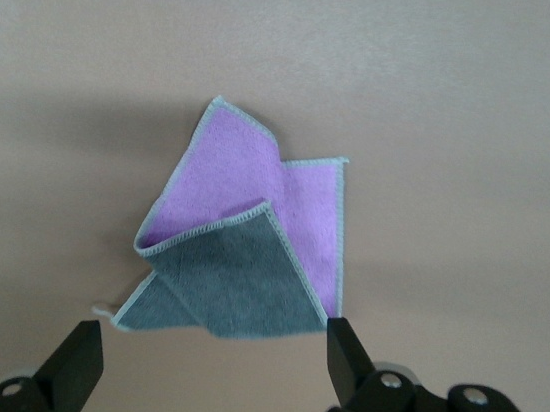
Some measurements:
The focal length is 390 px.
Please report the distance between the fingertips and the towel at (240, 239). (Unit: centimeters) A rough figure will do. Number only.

10

